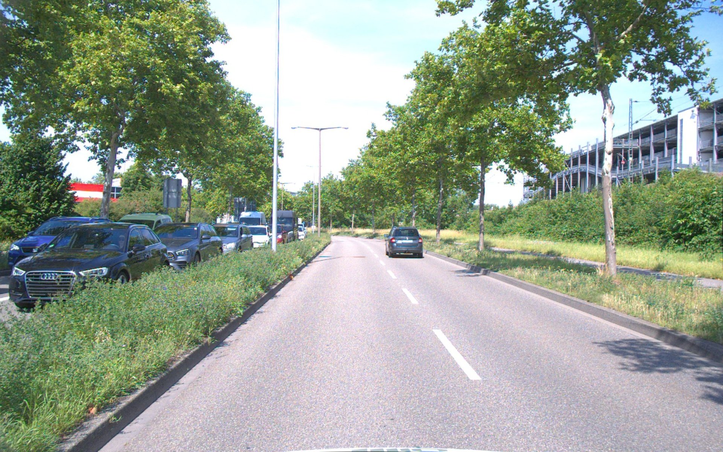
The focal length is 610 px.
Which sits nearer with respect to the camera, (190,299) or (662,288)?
(190,299)

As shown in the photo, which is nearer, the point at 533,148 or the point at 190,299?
the point at 190,299

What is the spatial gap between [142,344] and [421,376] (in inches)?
115

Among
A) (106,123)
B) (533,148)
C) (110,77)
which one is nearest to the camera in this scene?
(110,77)

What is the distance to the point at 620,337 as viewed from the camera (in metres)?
8.70

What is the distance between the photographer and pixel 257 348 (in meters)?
7.86

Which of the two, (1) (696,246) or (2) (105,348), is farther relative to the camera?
(1) (696,246)

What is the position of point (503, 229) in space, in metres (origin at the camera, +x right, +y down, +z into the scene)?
(14.70, 0.72, 65.54)

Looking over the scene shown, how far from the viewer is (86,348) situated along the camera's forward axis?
518 cm

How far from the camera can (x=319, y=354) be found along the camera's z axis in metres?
7.48

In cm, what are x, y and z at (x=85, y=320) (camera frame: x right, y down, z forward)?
(-291, 97, 628)

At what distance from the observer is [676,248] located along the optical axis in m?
31.0

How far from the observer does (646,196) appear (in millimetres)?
40633

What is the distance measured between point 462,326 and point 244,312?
3520 millimetres

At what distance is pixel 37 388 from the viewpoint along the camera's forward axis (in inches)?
160

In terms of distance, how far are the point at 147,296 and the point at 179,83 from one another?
24.7 meters

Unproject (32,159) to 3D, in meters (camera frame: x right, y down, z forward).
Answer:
(-19.85, -3.56, 36.07)

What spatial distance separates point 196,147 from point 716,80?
25.9 metres

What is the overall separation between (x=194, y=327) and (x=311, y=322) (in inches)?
127

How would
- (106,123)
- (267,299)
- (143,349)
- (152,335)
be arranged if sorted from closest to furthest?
1. (143,349)
2. (152,335)
3. (267,299)
4. (106,123)

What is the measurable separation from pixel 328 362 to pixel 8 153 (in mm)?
35483

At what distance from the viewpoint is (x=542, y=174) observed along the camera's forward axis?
103 feet

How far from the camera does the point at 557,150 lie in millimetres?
29283
